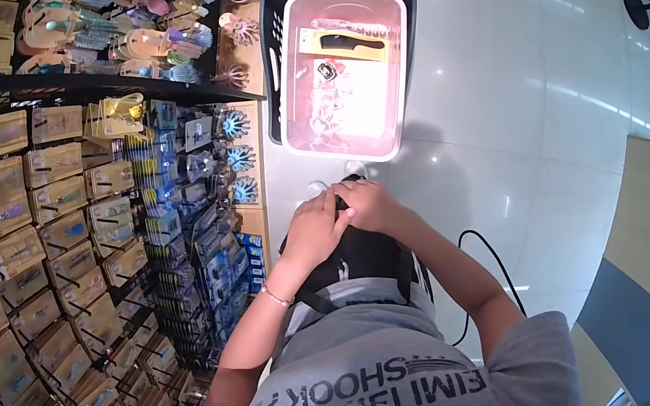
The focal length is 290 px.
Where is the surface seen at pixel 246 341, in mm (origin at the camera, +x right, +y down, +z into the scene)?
(-112, 197, 372)

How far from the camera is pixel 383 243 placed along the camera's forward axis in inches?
21.79

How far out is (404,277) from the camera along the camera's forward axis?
456mm

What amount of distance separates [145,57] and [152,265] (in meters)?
0.635

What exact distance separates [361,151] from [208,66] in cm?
84.7

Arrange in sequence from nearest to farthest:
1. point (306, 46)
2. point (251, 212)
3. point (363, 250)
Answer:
point (363, 250) < point (306, 46) < point (251, 212)

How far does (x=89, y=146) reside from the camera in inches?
21.79

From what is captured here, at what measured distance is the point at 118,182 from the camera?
0.616 metres

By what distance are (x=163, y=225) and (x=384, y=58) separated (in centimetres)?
83.9

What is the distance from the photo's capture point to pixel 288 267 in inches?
15.34

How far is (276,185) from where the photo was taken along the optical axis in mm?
1391

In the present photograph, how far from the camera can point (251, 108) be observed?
4.065 feet

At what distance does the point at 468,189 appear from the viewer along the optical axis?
46.28 inches

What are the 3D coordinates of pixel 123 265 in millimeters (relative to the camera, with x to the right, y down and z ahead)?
(-543, 166, 634)

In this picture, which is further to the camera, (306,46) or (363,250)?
(306,46)

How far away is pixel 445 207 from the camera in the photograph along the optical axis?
123.1 centimetres

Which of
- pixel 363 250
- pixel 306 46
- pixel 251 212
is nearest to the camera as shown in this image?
pixel 363 250

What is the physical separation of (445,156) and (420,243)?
923 mm

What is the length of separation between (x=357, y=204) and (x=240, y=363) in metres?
0.295

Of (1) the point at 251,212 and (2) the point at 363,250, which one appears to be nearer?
(2) the point at 363,250

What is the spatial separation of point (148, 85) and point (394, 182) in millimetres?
1065

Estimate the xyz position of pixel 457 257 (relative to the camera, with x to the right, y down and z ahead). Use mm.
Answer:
(180, 73, 363)
